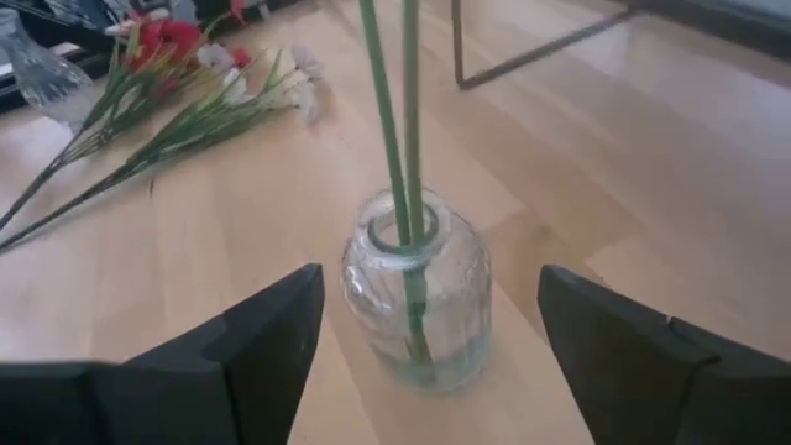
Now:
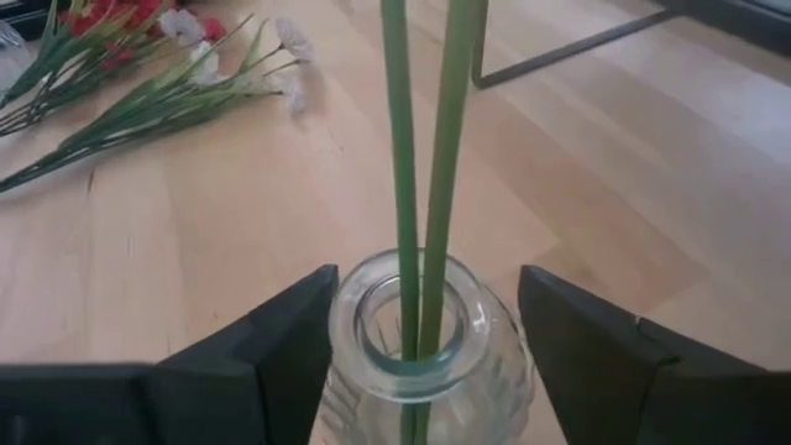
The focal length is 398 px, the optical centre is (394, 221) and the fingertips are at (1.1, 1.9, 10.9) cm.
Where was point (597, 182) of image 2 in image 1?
[561, 160]
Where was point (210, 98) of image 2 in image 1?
[241, 114]
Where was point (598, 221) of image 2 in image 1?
[559, 190]
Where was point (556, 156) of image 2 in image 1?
[528, 141]
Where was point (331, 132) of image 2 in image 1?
[340, 135]
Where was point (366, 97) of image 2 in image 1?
[365, 103]
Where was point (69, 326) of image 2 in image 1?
[147, 295]
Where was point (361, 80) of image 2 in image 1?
[362, 90]
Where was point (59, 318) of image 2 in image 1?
[139, 290]
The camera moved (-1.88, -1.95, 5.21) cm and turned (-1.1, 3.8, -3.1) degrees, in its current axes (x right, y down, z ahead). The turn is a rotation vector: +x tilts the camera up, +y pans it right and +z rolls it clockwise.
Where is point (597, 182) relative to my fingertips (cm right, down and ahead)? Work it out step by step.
In image 1: (561, 160)
Lens distortion: small
With the camera's turn undone = (561, 160) rotated by (1.1, -3.8, 3.1) degrees = (534, 162)
Parallax in x = 534 - 597 = -63 px
Pixels from centre = 534 - 394 = 140 px
Depth = (focal length · move right - pixels from centre · move ahead) / parallax = (398 · (-1.88) - 140 · 5.21) / (-63) = (-748.24 - 729.4) / (-63) = -1477.64 / (-63) = 23.5 cm
Right of the camera = (x - centre x) · depth / focal length = (597 - 394) · 23.5 / 398 = 12.0 cm
Down from the camera = (y - centre y) · depth / focal length = (182 - 221) · 23.5 / 398 = -2.3 cm
From the fingertips = (right, down, depth) - fingertips = (12.0, -2.3, 23.5) - (1.1, 1.9, 10.9) = (10.9, -4.2, 12.6) cm
Between the fingers? no
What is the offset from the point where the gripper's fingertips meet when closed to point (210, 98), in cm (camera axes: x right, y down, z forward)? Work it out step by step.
In image 1: (241, 114)
Lens distortion: small
With the camera's turn undone = (241, 114) rotated by (1.1, -3.8, 3.1) degrees = (215, 93)
Parallax in x = 215 - 210 = 5 px, too small to triangulate
Estimated depth ≈ 29.9 cm
Right of the camera ≈ -13.9 cm
Down from the camera ≈ -9.4 cm
From the fingertips = (right, down, depth) - fingertips = (-13.9, -9.4, 29.9) - (1.1, 1.9, 10.9) = (-15.0, -11.3, 19.0) cm
Between the fingers? no
